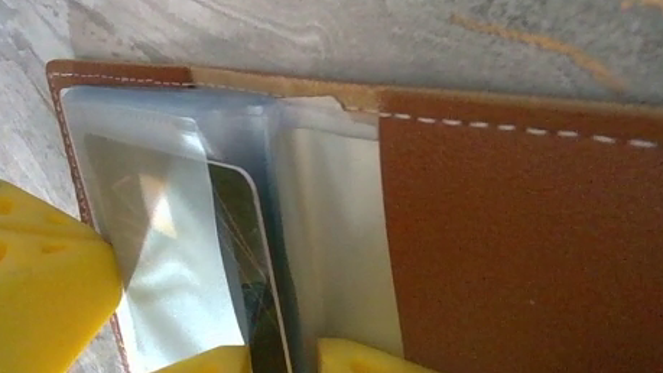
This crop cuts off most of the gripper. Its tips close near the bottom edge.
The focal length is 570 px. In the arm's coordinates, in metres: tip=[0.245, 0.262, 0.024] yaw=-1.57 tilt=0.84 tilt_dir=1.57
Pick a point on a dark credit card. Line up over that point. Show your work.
Dark credit card: at (246, 269)
Where the gripper would land: (282, 367)
Error right in the picture: about -0.008 m
Error up in the picture: about 0.017 m
Picture right, in the arm's axes = (cos(yaw), sin(yaw)) = (cos(-1.57), sin(-1.57)) = (0.001, -1.000)
Picture up, in the arm's axes = (-sin(yaw), cos(yaw)) = (1.000, 0.001)
Move = error right * picture right + error up * picture up = -0.008 * (0.001, -1.000) + 0.017 * (1.000, 0.001) = (0.017, 0.008) m
Goal = tip + move = (0.245, 0.262) + (0.017, 0.008) = (0.262, 0.270) m
Length of the move = sqrt(0.017^2 + 0.008^2) = 0.019 m
Lined up before moving (within 0.02 m)? 0.019 < 0.02, so yes
